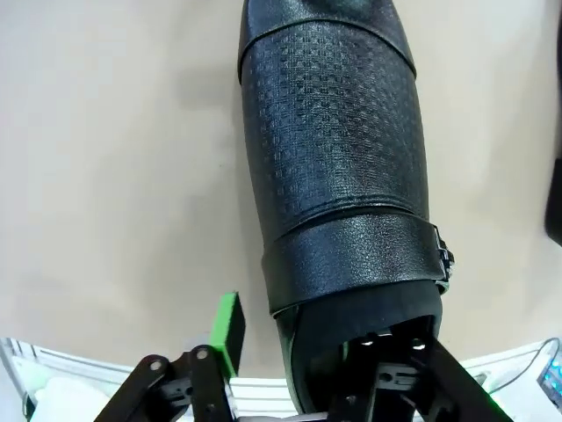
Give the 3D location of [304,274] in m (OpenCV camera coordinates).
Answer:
(0.007, 0.018, 0.098)

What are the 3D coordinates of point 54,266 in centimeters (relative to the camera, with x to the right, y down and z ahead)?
(-14.9, 3.3, 16.9)

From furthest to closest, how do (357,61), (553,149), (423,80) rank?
(553,149) > (423,80) > (357,61)

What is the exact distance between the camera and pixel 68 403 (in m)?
0.32

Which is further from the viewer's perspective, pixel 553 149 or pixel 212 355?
pixel 553 149

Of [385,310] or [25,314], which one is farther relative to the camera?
[25,314]

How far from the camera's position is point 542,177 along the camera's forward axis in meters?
0.20

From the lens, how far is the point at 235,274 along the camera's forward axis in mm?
187

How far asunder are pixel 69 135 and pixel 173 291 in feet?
0.37

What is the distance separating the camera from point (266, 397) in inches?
16.36

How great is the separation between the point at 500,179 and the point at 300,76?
0.17m

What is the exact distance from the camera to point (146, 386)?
0.09m

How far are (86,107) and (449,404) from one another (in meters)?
0.20

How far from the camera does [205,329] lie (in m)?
0.20

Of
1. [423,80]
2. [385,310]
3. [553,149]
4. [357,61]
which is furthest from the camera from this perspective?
[553,149]

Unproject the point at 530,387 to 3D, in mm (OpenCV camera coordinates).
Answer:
(510, 352, 442)

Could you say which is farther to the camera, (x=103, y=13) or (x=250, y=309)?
(x=250, y=309)

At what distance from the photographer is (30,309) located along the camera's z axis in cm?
17.6

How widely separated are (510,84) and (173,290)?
0.870 ft

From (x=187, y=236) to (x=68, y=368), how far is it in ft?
1.27

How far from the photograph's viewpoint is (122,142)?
153 millimetres

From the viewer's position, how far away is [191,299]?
0.620 ft

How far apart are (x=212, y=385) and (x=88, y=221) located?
0.13 metres
